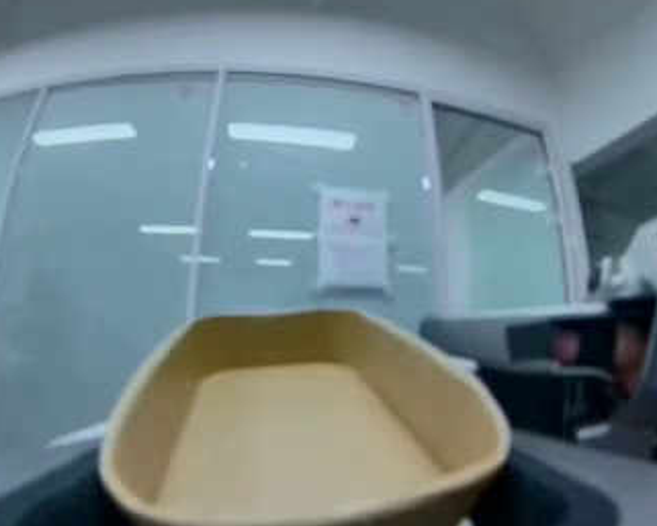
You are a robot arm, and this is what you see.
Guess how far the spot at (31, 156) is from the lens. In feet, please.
3.7 feet
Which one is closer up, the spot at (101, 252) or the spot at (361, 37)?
the spot at (101, 252)
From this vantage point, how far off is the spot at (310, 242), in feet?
4.2 feet
